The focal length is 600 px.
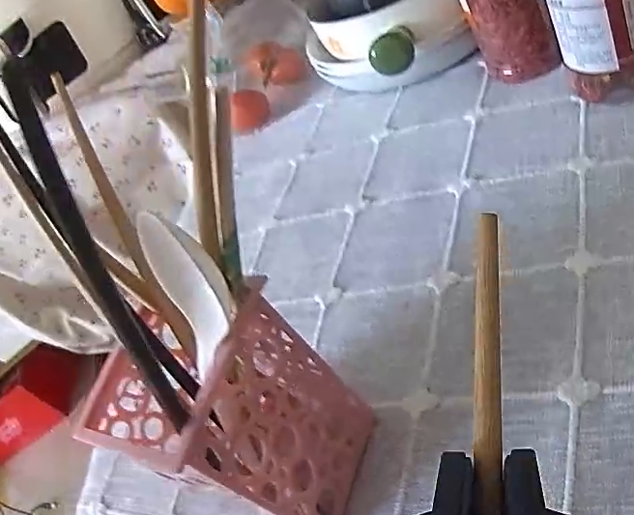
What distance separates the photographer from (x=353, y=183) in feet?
1.32

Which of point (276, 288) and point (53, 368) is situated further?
point (53, 368)

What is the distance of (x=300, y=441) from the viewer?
0.23 m

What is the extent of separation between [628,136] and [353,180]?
0.601 feet

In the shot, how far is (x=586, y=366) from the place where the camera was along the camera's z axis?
8.91 inches

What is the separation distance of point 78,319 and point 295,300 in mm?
494

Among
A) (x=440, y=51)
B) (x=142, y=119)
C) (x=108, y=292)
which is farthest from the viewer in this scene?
(x=142, y=119)

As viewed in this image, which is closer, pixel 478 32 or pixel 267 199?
pixel 478 32

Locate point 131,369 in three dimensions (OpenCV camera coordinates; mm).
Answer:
(-81, 45, 245)

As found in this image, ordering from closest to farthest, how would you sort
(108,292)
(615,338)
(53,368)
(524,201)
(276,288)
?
(108,292) < (615,338) < (524,201) < (276,288) < (53,368)

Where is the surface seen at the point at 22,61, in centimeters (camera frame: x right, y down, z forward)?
(-35.4, -22.5, 60.5)

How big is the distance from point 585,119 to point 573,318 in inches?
5.72

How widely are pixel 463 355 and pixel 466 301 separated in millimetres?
31

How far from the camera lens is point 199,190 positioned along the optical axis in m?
0.19

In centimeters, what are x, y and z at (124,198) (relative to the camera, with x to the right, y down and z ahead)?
(-23.2, -7.2, 68.3)

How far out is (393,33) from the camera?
1.230ft

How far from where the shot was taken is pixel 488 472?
0.377ft

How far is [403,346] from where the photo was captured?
0.946 ft

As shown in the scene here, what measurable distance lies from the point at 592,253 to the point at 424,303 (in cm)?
8.8

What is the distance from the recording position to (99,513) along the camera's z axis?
1.105 feet

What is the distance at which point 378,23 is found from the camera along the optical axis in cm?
40.2

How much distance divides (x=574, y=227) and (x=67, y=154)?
0.57 m

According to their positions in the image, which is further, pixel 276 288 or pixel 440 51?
pixel 440 51
